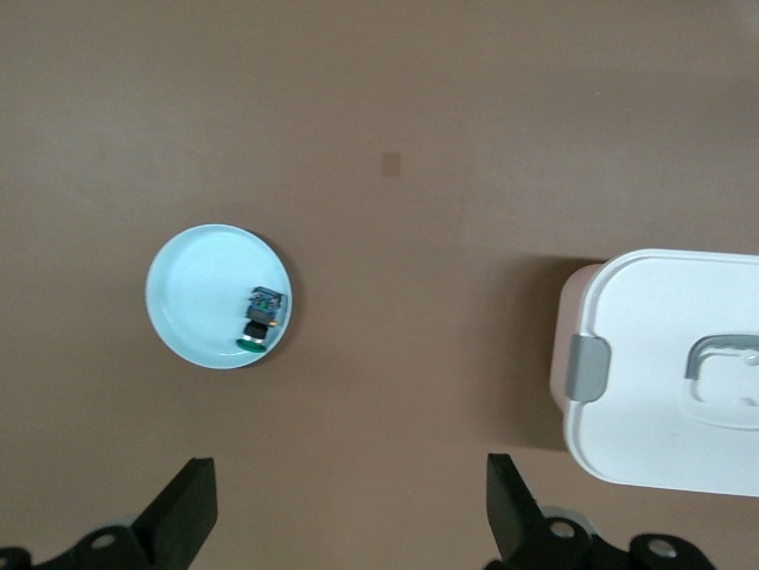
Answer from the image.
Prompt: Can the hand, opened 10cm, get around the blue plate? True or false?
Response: false

